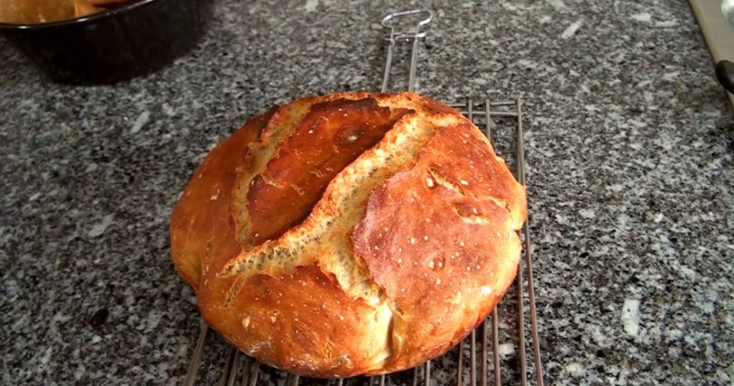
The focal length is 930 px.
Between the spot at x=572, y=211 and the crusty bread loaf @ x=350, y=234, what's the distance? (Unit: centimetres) 22.4 centimetres
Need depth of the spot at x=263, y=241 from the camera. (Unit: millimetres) 587 millimetres
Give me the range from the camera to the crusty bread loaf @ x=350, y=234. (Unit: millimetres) 577 millimetres
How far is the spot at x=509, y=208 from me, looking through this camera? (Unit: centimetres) 62.2 centimetres
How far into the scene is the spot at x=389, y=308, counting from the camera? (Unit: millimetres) 571 millimetres
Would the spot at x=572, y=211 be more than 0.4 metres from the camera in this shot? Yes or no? yes
